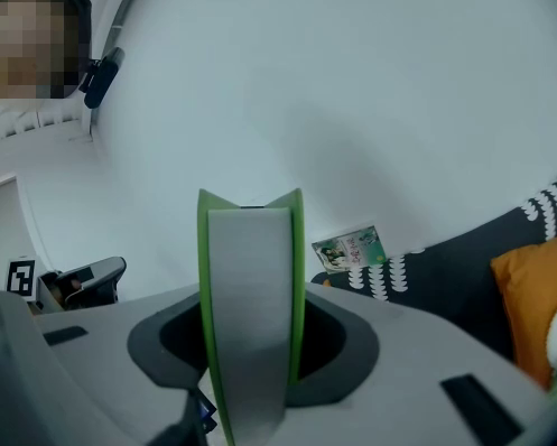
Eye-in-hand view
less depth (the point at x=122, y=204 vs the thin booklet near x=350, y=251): the thin booklet near x=350, y=251
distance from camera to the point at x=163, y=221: 102 centimetres
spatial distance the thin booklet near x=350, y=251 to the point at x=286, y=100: 51 centimetres
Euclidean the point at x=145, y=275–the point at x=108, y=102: 180 centimetres
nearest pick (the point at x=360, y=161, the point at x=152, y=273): the point at x=360, y=161
